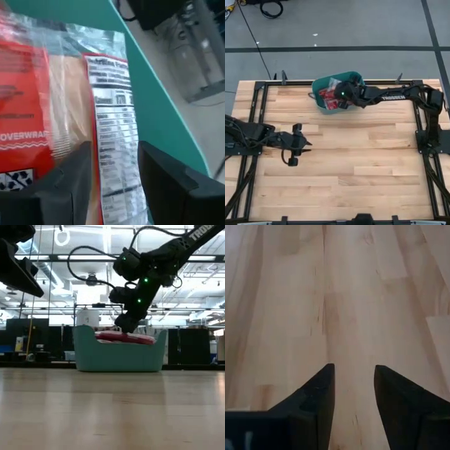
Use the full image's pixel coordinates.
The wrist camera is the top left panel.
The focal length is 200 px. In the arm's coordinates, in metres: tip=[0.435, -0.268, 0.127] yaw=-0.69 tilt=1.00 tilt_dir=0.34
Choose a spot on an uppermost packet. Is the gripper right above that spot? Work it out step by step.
Uppermost packet: pixel (105, 94)
Going straight down, the gripper lands at: (101, 152)
Error right in the picture ≈ -0.002 m
Error up in the picture ≈ 0.036 m
Picture right, in the arm's axes = (cos(yaw), sin(yaw)) = (cos(-0.69), sin(-0.69)) = (0.771, -0.637)
Picture up, in the arm's axes = (-sin(yaw), cos(yaw)) = (0.637, 0.771)
Move = error right × picture right + error up × picture up = -0.002 × (0.771, -0.637) + 0.036 × (0.637, 0.771) = (0.021, 0.029) m
Target = tip + move = (0.435, -0.268) + (0.021, 0.029) = (0.456, -0.239) m
Length of the move = √(0.021² + 0.029²) = 0.036 m
Lined up (within 0.02 m)? 0.036 ≥ 0.02, so no
